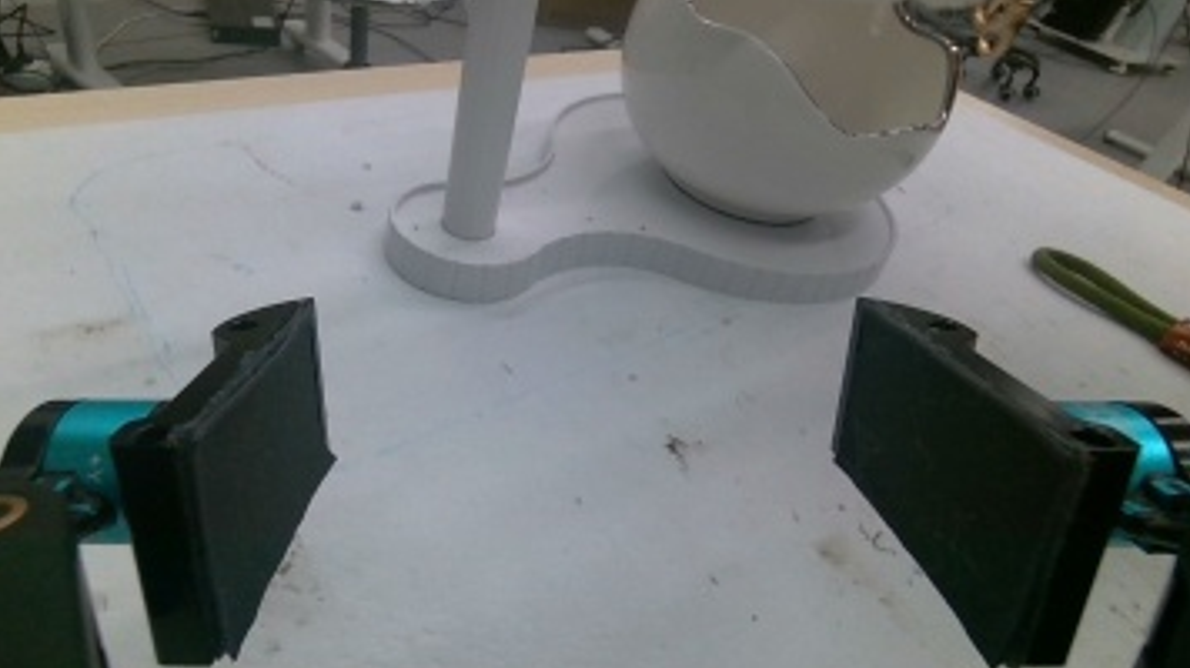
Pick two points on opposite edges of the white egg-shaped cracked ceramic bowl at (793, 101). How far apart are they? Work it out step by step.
Physical size ≈ 12.4 cm
Opposite edges: (626, 38), (929, 143)
Apparent size = √((929 − 626)² + (143 − 38)²) = 321 px
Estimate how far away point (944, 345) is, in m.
0.09
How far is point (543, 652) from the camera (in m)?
0.17
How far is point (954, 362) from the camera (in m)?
0.08
